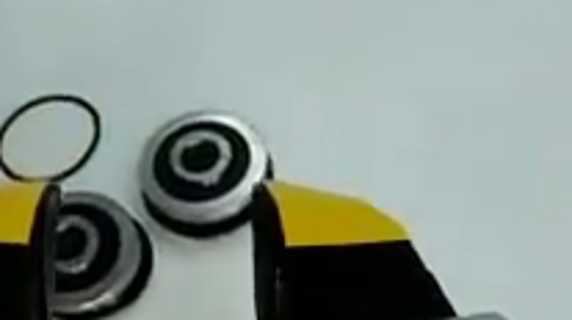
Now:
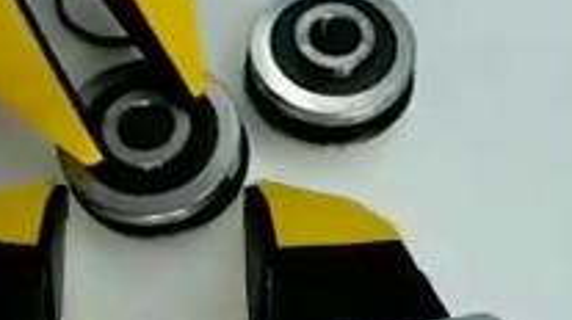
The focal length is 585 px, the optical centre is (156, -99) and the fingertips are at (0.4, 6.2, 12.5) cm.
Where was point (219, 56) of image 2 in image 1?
[118, 181]
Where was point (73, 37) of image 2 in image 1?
[11, 177]
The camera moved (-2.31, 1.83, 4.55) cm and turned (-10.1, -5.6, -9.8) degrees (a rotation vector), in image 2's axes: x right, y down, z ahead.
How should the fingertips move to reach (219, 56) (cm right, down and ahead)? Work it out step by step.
Same point in image 1: (118, 181)
Lens distortion: too large to triangulate
Depth ≈ 15.6 cm
Right of the camera ≈ 1.7 cm
Down from the camera ≈ 4.3 cm
Offset = (right, down, depth) - fingertips = (1.7, 4.3, 15.6) - (0.4, 6.2, 12.5) = (1.3, -1.9, 3.1) cm
Between the fingers? no
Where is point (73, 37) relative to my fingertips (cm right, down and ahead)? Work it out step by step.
Same point in image 1: (11, 177)
Lens distortion: too large to triangulate
Depth ≈ 16.8 cm
Right of the camera = (x - centre x) × depth / focal length = (73 - 156) × 16.8 / 585 = -2.4 cm
Down from the camera = (y - centre y) × depth / focal length = (37 - (-99)) × 16.8 / 585 = 3.9 cm
Offset = (right, down, depth) - fingertips = (-2.4, 3.9, 16.8) - (0.4, 6.2, 12.5) = (-2.8, -2.3, 4.3) cm
Between the fingers? no
